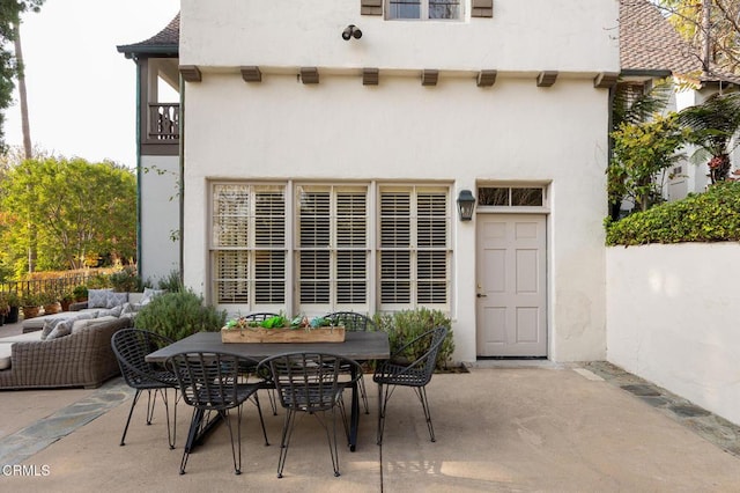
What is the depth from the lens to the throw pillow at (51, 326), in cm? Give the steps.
Opposite edges: (62, 317), (41, 339)
True span across the view ≈ 38.0 cm
Span in pixels = √((62 - 41)² + (339 - 317)²) = 30 px
Focal length ≈ 430 px
Distance = focal length × true span / span in pixels = 430 × 38.0 / 30 = 544.7 cm
